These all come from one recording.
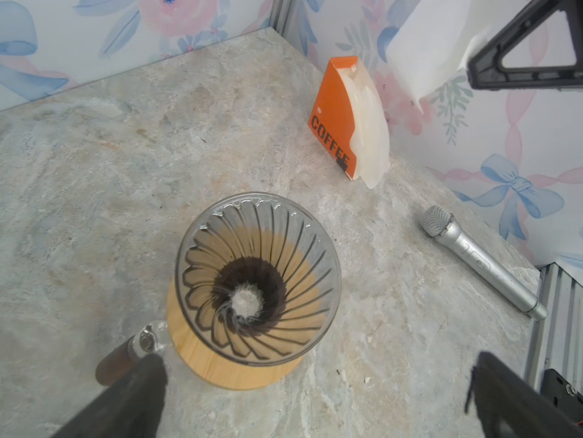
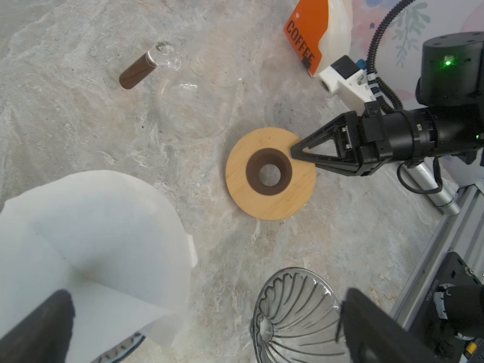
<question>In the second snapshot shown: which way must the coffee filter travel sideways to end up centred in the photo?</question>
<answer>Right.</answer>
